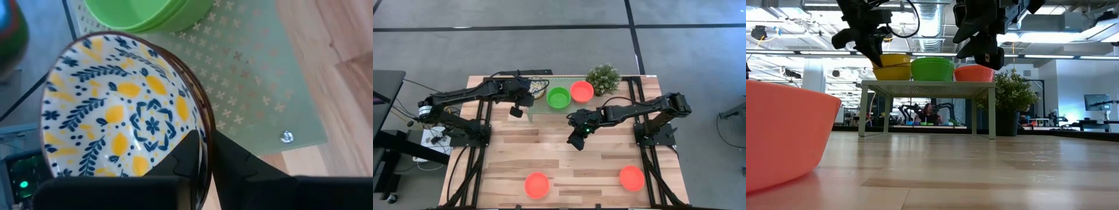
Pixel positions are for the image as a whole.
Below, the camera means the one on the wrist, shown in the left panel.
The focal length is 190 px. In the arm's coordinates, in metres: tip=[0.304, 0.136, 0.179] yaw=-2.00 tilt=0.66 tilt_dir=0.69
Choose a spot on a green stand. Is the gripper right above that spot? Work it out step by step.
Green stand: pixel (256, 87)
Going straight down, the gripper lands at: (238, 125)
Error right in the picture ≈ 0.014 m
Error up in the picture ≈ 0.030 m
Picture right, in the arm's axes = (cos(yaw), sin(yaw)) = (cos(-2.00), sin(-2.00)) = (-0.416, -0.909)
Picture up, in the arm's axes = (-sin(yaw), cos(yaw)) = (0.909, -0.416)
Move = error right × picture right + error up × picture up = 0.014 × (-0.416, -0.909) + 0.030 × (0.909, -0.416) = (0.021, -0.025) m
Goal = tip + move = (0.304, 0.136) + (0.021, -0.025) = (0.325, 0.111) m
Length of the move = √(0.021² + (-0.025)²) = 0.033 m
Lined up (within 0.02 m)? 0.033 ≥ 0.02, so no
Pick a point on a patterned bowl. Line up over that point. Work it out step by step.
Patterned bowl: pixel (126, 119)
Going straight down, the gripper lands at: (238, 125)
Error right in the picture ≈ -0.072 m
Error up in the picture ≈ 0.006 m
Picture right, in the arm's axes = (cos(yaw), sin(yaw)) = (cos(-2.00), sin(-2.00)) = (-0.416, -0.909)
Picture up, in the arm's axes = (-sin(yaw), cos(yaw)) = (0.909, -0.416)
Move = error right × picture right + error up × picture up = -0.072 × (-0.416, -0.909) + 0.006 × (0.909, -0.416) = (0.035, 0.063) m
Goal = tip + move = (0.304, 0.136) + (0.035, 0.063) = (0.339, 0.199) m
Length of the move = √(0.035² + 0.063²) = 0.072 m
Lined up before the move (within 0.02 m)? 0.072 ≥ 0.02, so no
